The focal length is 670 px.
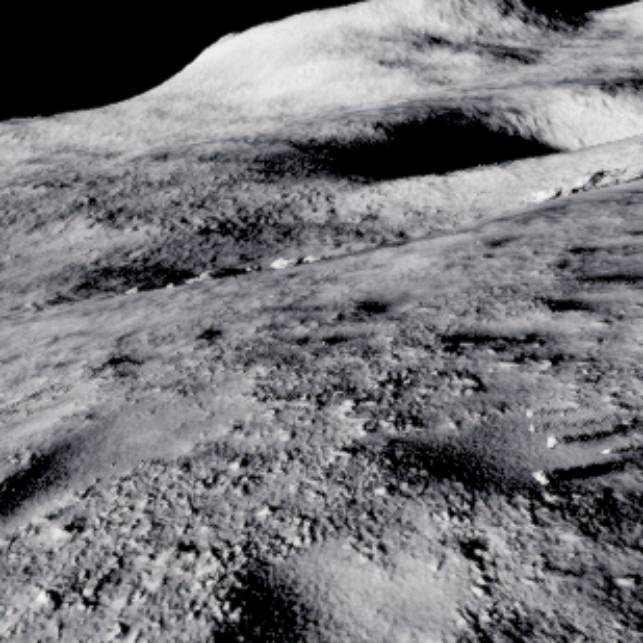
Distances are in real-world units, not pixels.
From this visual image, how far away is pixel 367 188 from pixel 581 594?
65.7 meters

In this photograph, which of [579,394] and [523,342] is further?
[523,342]

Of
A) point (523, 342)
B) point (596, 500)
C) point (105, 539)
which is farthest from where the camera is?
point (523, 342)

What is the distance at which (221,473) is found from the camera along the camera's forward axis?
3458mm

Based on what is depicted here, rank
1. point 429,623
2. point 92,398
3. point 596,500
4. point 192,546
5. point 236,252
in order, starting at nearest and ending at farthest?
point 429,623 → point 596,500 → point 192,546 → point 92,398 → point 236,252

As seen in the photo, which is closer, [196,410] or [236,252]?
[196,410]

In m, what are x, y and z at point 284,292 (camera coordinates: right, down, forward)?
(-0.53, -0.45, 10.32)

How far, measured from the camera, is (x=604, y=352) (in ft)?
13.1

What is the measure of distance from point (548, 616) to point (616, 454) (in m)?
1.04

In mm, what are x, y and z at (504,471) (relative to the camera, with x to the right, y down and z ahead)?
(780, 630, 2752)

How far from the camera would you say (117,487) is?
3.60 meters

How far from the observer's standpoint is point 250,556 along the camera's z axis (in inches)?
102

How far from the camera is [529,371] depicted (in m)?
3.95

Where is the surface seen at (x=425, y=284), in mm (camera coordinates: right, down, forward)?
(1302, -461, 8064)

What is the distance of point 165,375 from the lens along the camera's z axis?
609cm

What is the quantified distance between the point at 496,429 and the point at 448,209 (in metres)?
48.3

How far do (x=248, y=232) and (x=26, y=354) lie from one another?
4658 centimetres

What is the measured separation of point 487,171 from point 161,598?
59816 mm

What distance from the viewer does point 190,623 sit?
2265 millimetres

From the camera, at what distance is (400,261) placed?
36.3 feet

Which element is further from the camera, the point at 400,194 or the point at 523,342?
the point at 400,194

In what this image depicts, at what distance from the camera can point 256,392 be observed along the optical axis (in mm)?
4843

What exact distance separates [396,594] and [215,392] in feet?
10.4
